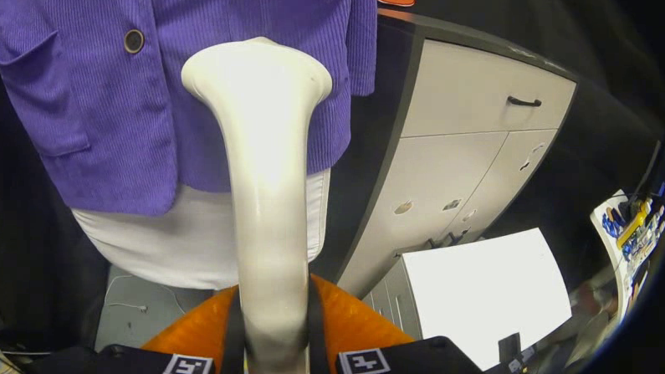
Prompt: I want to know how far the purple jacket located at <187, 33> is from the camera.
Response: The purple jacket located at <187, 33> sits about 160 mm away.

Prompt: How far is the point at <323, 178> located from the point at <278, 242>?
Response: Roughly 190 mm in a straight line.

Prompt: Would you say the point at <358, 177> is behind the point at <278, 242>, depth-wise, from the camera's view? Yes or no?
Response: yes

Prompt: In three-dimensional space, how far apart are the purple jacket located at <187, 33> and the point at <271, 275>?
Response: That's roughly 208 mm.

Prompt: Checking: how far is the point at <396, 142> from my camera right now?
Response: Maybe 349 mm.

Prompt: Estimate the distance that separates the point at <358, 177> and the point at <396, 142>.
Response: Approximately 102 mm.

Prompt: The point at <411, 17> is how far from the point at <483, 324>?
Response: Somewhere around 721 mm.

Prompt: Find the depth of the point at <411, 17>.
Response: Looks like 285 mm.

